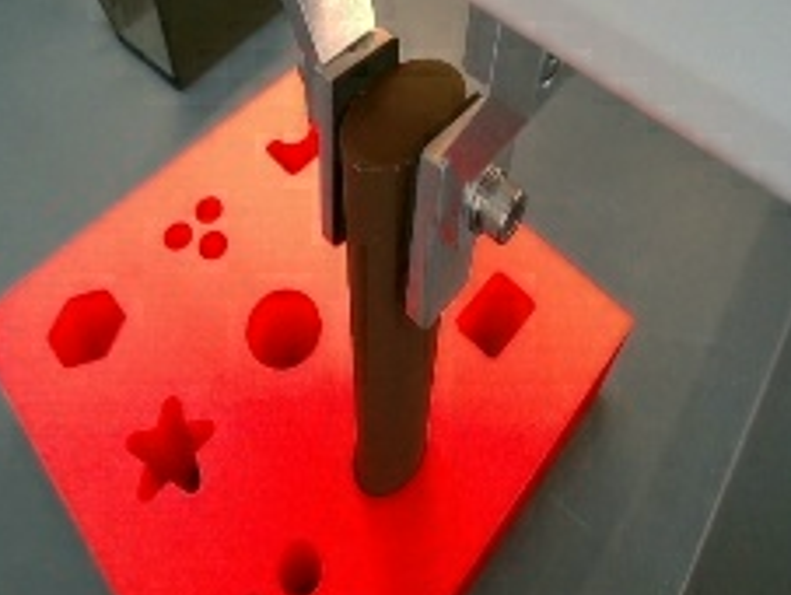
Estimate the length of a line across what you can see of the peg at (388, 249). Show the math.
Physical size ≈ 13.1 cm
Edges: (354, 478), (417, 60)
Apparent size = √((417 - 354)² + (478 - 60)²) = 423 px
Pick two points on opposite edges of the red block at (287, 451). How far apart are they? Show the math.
Physical size ≈ 23.8 cm
Edges: (32, 277), (472, 577)
Apparent size = √((472 - 32)² + (577 - 277)²) = 533 px
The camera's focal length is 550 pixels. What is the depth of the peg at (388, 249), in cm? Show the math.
Depth = focal length · physical size / apparent size = 550 · 13.1 / 423 = 17.0 cm
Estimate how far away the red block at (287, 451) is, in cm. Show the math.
Depth = focal length · physical size / apparent size = 550 · 23.8 / 533 = 24.6 cm
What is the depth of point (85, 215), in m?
0.362
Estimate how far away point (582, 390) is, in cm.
24.6
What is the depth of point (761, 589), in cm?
22.5
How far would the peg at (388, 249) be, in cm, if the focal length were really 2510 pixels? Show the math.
Depth = focal length · physical size / apparent size = 2510 · 13.1 / 423 = 77.7 cm
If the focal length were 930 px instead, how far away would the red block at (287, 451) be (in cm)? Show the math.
Depth = focal length · physical size / apparent size = 930 · 23.8 / 533 = 41.5 cm
